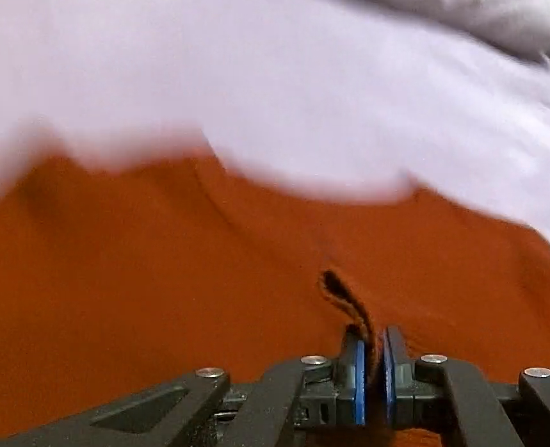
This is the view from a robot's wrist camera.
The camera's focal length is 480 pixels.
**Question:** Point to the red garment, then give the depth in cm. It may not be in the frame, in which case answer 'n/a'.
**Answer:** 251,286, 25.0 centimeters

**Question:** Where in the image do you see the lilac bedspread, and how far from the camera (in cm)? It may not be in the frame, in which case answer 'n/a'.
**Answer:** 175,56, 38.8 centimeters

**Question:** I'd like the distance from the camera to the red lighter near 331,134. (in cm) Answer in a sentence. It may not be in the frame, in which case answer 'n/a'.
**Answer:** n/a

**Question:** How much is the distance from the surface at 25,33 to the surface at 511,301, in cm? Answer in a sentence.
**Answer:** I get 44.5 centimeters.

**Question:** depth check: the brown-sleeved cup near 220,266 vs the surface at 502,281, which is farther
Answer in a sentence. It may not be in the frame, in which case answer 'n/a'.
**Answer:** n/a

